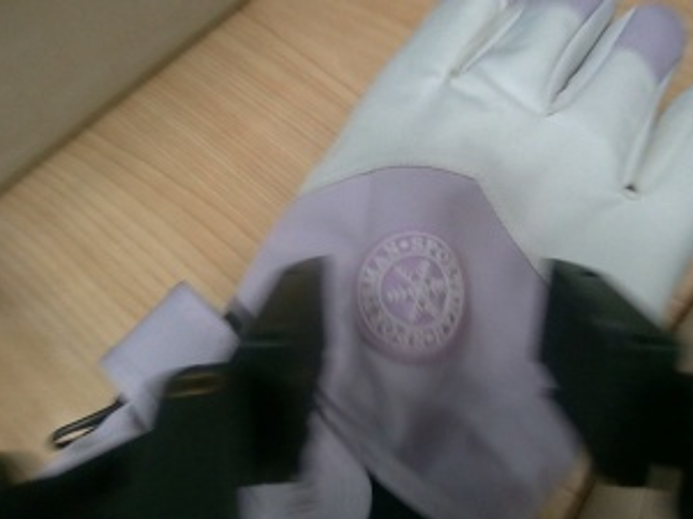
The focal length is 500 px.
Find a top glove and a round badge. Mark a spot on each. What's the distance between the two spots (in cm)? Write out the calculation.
Top glove: pixel (474, 231), depth ≈ 9.9 cm
Round badge: pixel (412, 296), depth ≈ 9.3 cm
Offset in the image plane ≈ 1.8 cm
Depth offset = 9.9 - 9.3 = 0.6 cm
Straight-line distance = sqrt(offset in the image plane^2 + depth offset^2) = sqrt(1.8^2 + 0.6^2) = 1.9 cm
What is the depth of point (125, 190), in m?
0.224
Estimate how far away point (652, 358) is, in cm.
6.7
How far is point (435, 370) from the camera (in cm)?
9.1
